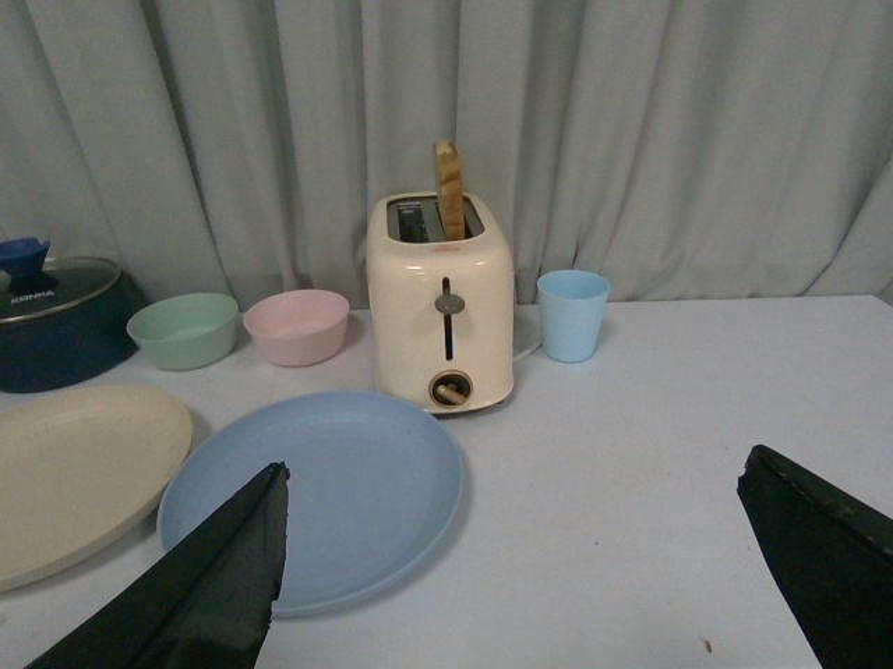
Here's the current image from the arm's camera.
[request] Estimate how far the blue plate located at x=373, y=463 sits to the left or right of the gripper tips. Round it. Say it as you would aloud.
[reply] Left seven centimetres
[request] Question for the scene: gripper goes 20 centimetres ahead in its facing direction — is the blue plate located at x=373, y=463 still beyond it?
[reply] Yes
